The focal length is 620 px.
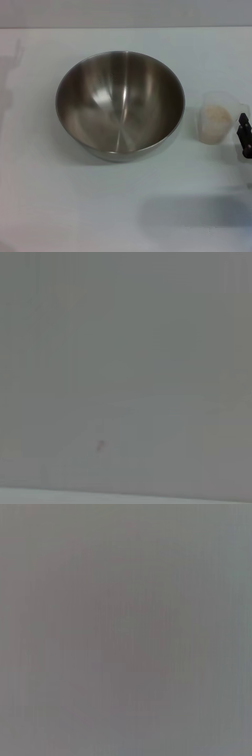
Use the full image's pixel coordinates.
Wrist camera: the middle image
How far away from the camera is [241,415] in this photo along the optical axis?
1.606 feet

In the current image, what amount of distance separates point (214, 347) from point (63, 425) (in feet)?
0.44

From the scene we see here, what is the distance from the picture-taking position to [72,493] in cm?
51.2

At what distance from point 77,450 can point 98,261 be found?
0.15 m

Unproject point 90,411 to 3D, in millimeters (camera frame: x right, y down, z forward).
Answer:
(-29, 27, 496)

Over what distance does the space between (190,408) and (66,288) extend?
0.441 ft

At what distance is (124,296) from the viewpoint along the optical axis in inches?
18.52

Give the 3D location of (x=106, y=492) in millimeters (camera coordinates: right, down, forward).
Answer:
(-16, 93, 513)

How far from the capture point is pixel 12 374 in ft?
1.61

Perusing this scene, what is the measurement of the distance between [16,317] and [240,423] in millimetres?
192

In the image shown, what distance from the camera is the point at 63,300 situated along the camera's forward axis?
1.555 feet

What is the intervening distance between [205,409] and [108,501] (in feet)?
0.34

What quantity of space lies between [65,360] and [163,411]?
8.7cm

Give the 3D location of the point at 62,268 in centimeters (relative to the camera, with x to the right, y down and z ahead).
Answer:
(-4.8, -8.3, 46.8)

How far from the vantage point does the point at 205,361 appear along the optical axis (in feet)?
1.57

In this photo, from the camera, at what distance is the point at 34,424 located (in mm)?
502

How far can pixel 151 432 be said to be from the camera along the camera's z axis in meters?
0.50

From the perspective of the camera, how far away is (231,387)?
484 mm
